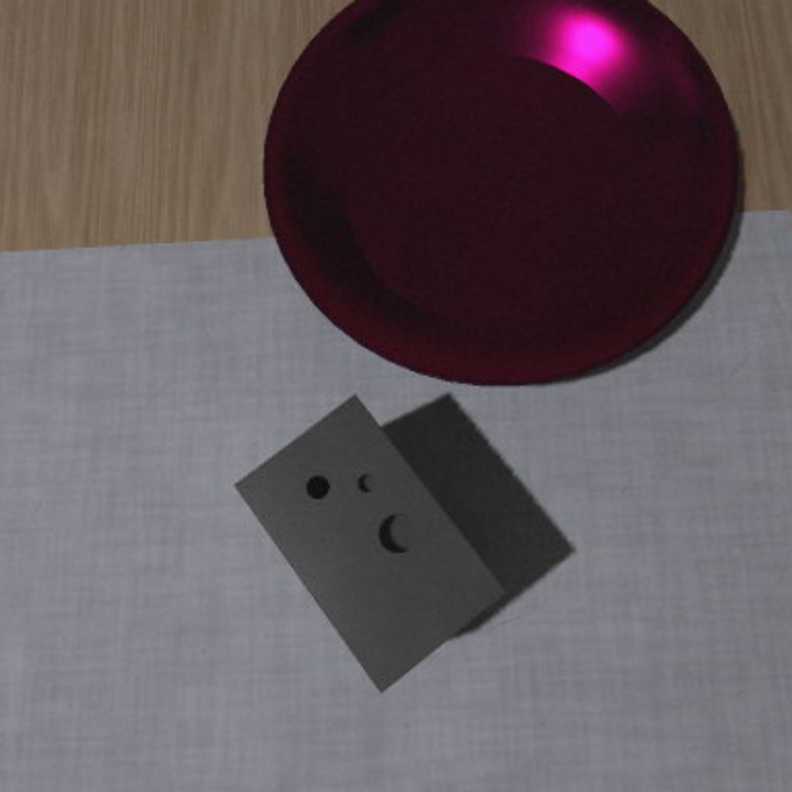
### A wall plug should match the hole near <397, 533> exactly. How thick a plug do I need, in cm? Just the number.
1.3

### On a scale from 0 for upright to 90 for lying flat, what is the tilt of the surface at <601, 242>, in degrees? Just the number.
90

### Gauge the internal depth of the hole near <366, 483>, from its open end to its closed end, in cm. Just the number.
0.5

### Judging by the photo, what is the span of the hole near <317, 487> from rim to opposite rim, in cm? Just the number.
0.8

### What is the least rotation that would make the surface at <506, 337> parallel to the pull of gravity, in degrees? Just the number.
60

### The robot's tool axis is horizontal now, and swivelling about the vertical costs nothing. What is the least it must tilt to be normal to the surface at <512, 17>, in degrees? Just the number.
57

